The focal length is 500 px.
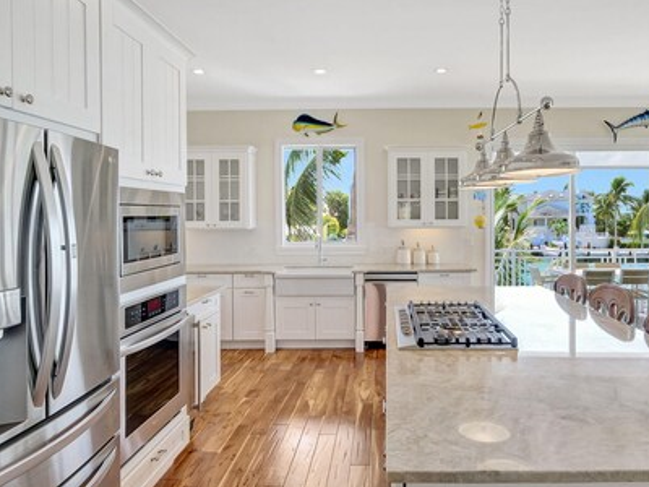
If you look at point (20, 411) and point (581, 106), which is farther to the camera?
point (581, 106)

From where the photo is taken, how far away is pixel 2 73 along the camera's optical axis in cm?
173

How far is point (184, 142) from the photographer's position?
3284 millimetres

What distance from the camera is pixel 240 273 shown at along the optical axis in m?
5.24

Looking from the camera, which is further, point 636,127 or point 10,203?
point 636,127

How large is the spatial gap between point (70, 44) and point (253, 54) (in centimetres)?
204

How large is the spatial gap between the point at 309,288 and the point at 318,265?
579 mm

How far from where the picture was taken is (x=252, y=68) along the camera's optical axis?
172 inches

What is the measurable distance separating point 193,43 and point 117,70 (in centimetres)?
147

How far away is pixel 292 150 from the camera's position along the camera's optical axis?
19.0 ft

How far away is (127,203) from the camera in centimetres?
246

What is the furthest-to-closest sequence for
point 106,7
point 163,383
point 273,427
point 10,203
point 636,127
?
point 636,127 > point 273,427 > point 163,383 > point 106,7 > point 10,203

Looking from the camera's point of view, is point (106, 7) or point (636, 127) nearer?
point (106, 7)

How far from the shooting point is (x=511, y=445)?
1.09 metres

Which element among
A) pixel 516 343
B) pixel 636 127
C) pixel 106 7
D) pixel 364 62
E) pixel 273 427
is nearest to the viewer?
pixel 516 343

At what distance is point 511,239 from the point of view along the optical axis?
18.9 feet

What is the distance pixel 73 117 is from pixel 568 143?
4.88m

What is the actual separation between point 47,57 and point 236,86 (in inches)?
125

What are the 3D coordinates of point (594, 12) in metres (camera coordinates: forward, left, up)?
(2.89, -1.69, 1.45)

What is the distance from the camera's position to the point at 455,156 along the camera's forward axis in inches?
208

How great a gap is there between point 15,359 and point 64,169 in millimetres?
599

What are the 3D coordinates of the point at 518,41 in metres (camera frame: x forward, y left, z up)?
(3.47, -1.43, 1.49)

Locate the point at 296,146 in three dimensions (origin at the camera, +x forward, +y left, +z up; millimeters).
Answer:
(5716, 295, 1098)
